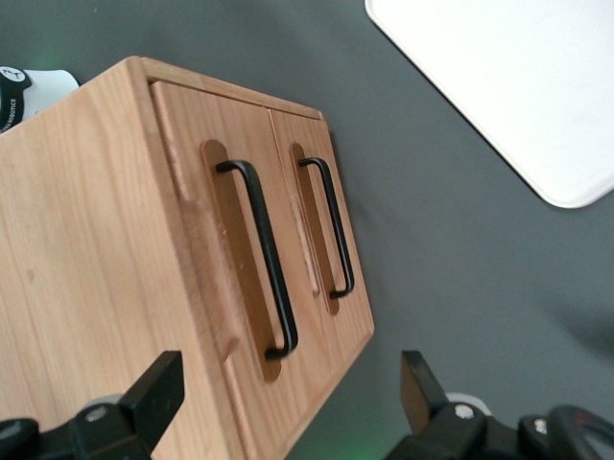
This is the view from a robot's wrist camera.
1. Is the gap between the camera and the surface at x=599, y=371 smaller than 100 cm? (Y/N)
Y
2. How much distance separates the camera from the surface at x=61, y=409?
33.8 cm
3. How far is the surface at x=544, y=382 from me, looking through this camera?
47.8 cm
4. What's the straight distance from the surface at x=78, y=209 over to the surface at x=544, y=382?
56.5 cm
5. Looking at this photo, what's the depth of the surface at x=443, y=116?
47.4 cm
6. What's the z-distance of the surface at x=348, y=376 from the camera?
61.3 cm
